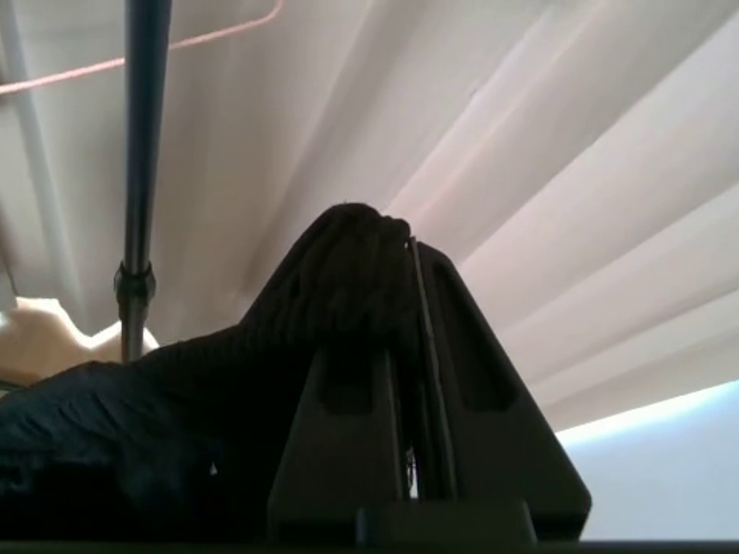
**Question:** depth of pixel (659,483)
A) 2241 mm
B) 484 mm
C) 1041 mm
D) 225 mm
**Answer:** C

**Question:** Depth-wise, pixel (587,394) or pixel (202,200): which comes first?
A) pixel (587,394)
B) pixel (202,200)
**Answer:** B

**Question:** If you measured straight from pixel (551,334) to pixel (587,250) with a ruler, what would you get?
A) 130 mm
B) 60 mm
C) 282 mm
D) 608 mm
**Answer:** C

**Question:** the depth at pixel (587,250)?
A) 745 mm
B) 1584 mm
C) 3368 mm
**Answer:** A

